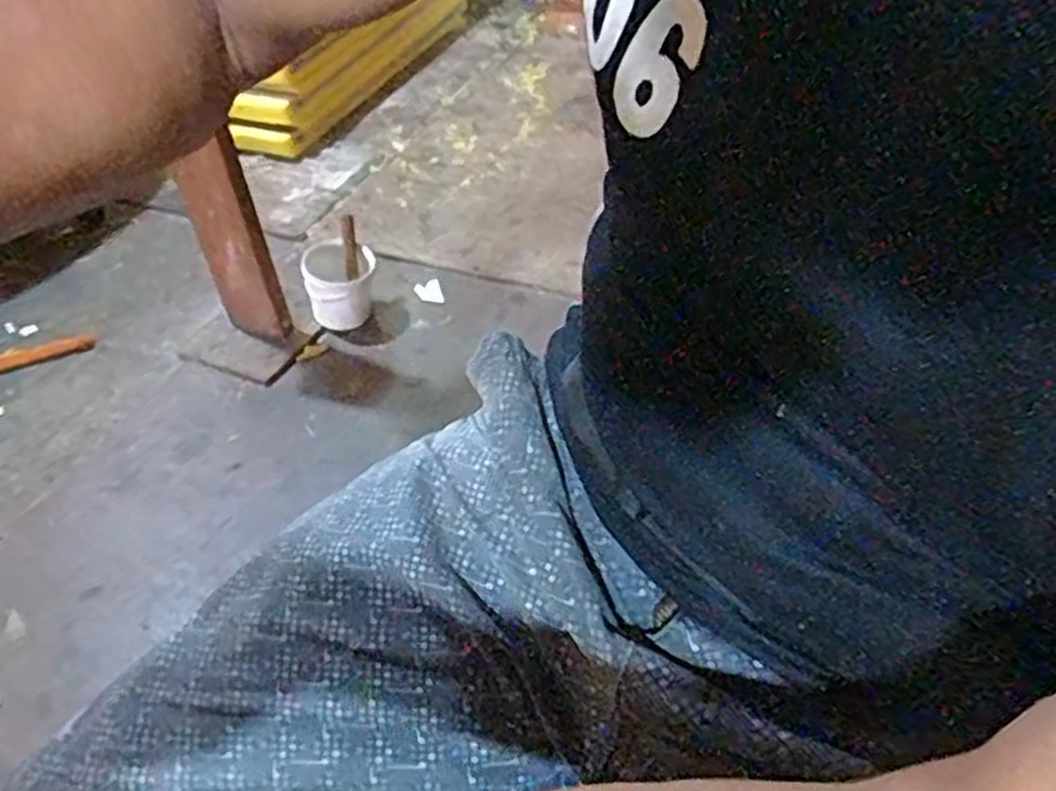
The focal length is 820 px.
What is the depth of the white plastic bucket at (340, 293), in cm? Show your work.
Edge pixels: (338, 238), (338, 332)
Physical size ~ 15.7 cm
Size in the image = 332 - 238 = 94 px
Distance from the camera = focal length * physical size / size in the image = 820 * 15.7 / 94 = 137.0 cm
